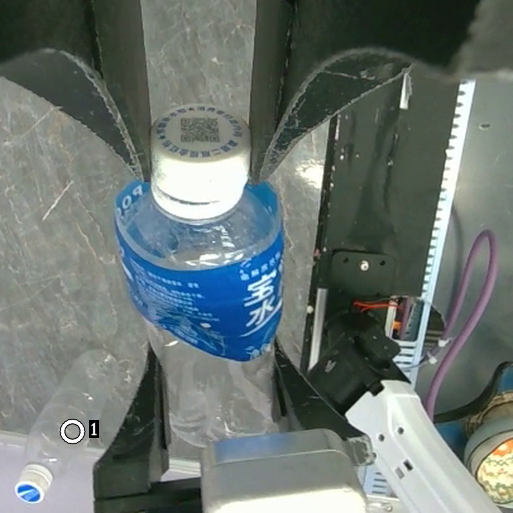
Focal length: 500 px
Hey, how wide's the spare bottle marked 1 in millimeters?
63 millimetres.
